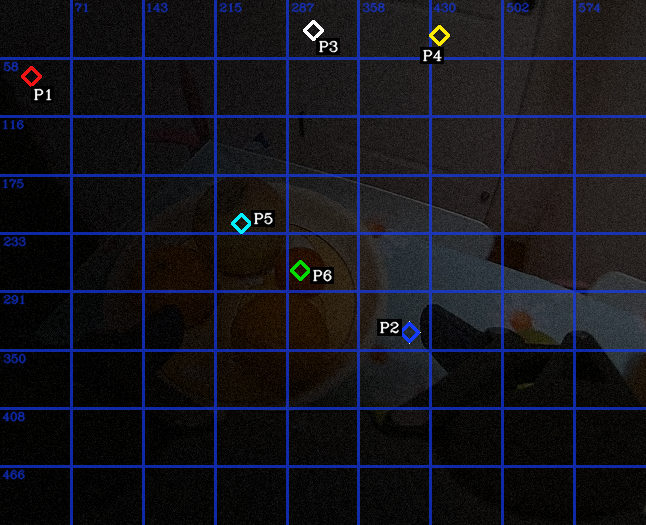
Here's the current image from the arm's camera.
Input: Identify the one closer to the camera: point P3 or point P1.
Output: Point P1
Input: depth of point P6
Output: About 25.4 cm
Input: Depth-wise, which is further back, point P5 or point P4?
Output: Point P4
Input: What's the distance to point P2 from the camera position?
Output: About 26.0 cm
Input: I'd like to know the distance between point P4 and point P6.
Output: About 96.6 cm
